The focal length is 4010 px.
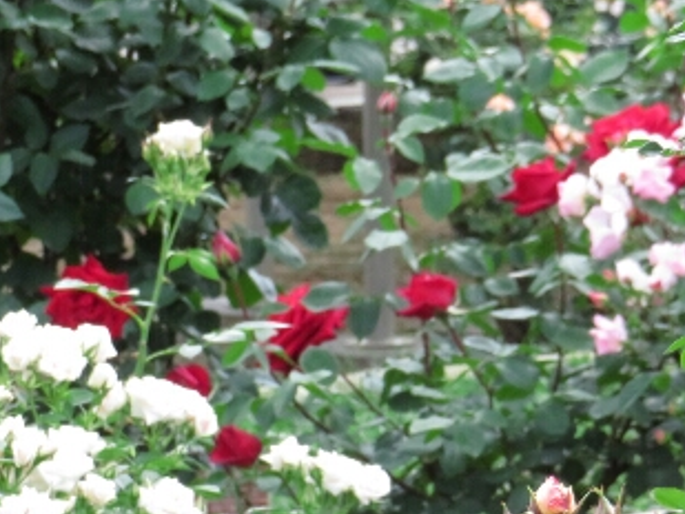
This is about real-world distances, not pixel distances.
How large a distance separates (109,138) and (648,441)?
1163 millimetres

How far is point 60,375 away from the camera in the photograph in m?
4.10

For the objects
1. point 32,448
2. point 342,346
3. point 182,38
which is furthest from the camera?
point 342,346

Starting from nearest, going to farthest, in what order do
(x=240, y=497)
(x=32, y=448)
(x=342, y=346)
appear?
(x=32, y=448) → (x=240, y=497) → (x=342, y=346)

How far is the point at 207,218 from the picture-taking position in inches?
245

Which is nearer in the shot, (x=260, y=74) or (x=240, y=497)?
(x=240, y=497)

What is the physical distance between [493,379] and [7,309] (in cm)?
82

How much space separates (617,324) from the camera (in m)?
5.54

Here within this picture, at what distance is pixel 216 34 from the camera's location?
6.03 m

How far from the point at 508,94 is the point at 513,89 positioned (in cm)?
29

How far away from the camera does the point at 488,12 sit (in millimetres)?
6335

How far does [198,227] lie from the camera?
6.26 metres

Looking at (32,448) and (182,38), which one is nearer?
(32,448)

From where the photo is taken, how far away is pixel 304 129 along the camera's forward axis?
20.8ft

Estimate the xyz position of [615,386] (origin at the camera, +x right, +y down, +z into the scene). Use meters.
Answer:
(0.38, 0.18, 5.61)

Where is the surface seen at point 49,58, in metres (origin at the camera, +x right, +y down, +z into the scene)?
(-0.45, -0.31, 6.22)

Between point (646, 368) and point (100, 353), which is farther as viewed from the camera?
point (646, 368)

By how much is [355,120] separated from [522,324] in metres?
5.51

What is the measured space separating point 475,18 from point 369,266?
3.05 meters

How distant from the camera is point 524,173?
5608 millimetres

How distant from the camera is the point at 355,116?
42.4ft

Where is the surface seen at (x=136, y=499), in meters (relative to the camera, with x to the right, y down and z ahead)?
(-0.22, 0.26, 4.29)

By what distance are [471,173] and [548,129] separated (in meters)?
0.82
